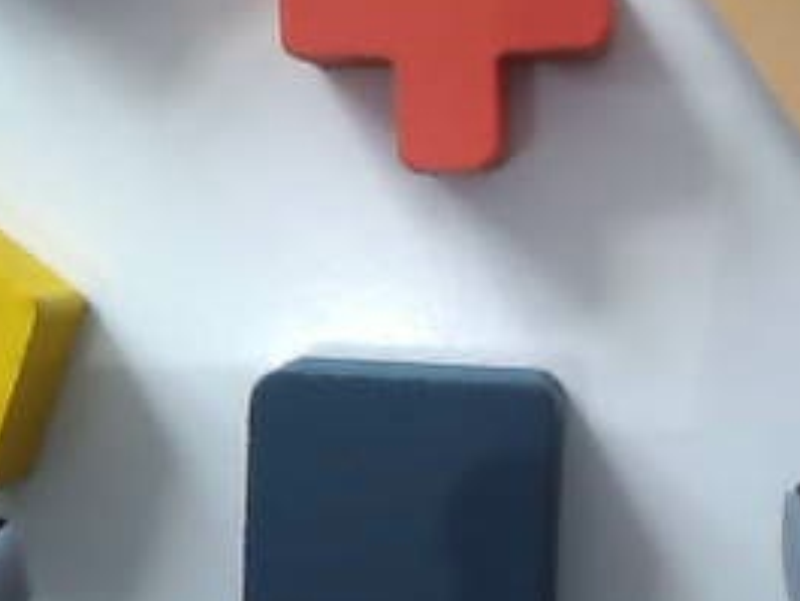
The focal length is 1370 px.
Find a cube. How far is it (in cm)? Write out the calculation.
Location: (406, 481)
Edges: (246, 515), (559, 532)
Apparent size = √((559 - 246)² + (532 - 515)²) = 313 px
Real size ≈ 3.5 cm
Distance = focal length × real size / apparent size = 1370 × 3.5 / 313 = 15.3 cm
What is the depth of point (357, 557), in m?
0.154
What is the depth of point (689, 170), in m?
0.159
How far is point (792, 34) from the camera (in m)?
0.148
